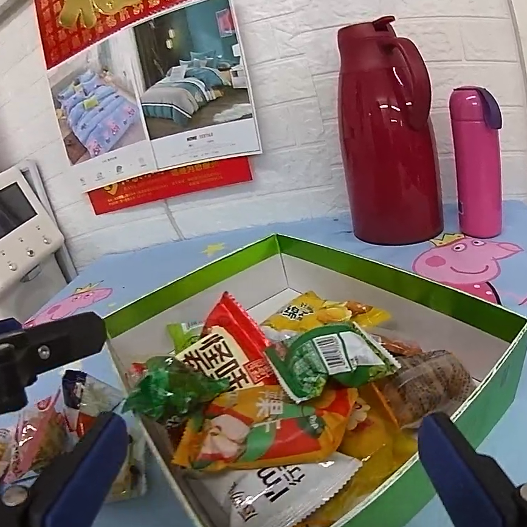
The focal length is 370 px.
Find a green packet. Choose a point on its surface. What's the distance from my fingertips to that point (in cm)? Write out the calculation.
Where the fingertips would meet: pixel (273, 415), depth ≈ 12.9 cm
Green packet: pixel (339, 351), depth ≈ 20.9 cm
Ahead = object depth - fingertip depth = 20.9 - 12.9 = 8.0 cm
Right of the fingertips ≈ 3.8 cm
Down from the fingertips ≈ -1.5 cm
Straight-line distance = sqrt(ahead^2 + right^2 + down^2) = sqrt(8.0^2 + 3.8^2 + (-1.5)^2) = 9.0 cm
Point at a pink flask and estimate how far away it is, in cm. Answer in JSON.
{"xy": [474, 110], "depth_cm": 34.9}
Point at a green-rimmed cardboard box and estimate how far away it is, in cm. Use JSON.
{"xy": [268, 272], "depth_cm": 40.4}
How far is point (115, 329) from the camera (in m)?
0.327
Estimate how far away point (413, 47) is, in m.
0.324
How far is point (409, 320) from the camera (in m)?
0.278
